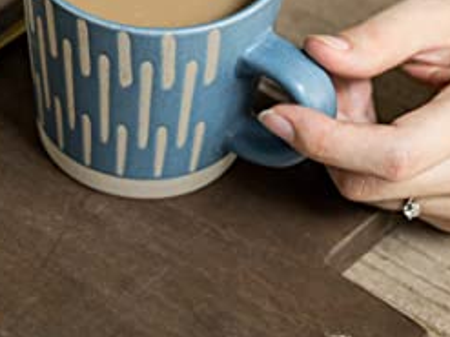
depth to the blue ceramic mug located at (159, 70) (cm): 71
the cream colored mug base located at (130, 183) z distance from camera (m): 0.75
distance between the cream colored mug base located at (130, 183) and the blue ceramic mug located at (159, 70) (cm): 6
